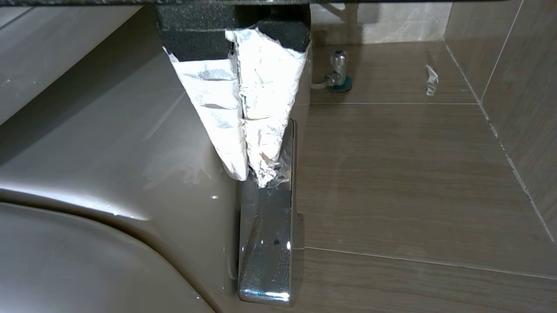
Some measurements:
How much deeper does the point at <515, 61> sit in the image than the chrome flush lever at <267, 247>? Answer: 11.1 inches
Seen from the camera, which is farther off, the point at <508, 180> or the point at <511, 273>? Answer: The point at <508, 180>
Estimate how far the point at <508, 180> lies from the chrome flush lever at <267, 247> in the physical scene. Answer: 15.0 inches
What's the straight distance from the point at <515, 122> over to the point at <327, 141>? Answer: 11.1 inches
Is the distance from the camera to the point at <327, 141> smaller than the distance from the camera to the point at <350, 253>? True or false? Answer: False
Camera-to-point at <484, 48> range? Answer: 20.4 inches
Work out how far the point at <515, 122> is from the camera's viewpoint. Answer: 16.3 inches
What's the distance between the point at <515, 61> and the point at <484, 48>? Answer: 4.7 inches
